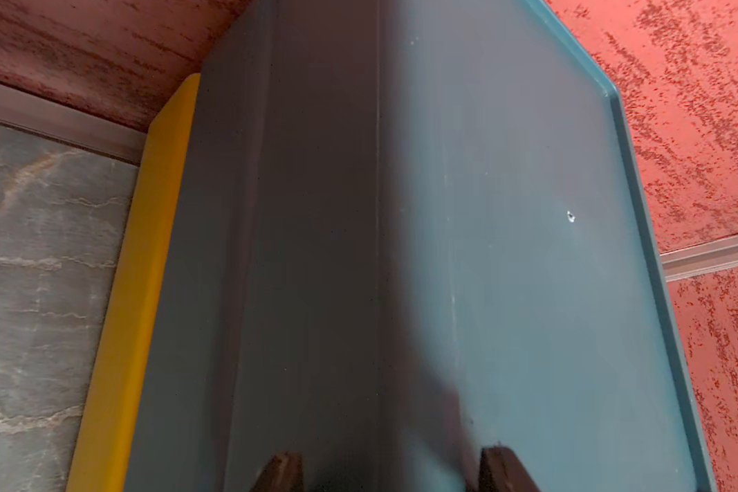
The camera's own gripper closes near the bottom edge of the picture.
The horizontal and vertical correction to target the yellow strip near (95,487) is 12.1 cm to the left and 9.3 cm down.
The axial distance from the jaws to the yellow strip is 5.9 cm.
